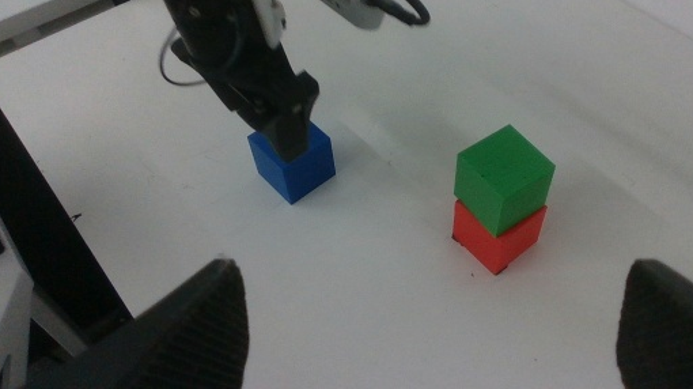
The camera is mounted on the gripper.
[request] How far are you from the red cube? Measure from the fingertips.
[reply] 13.6 in
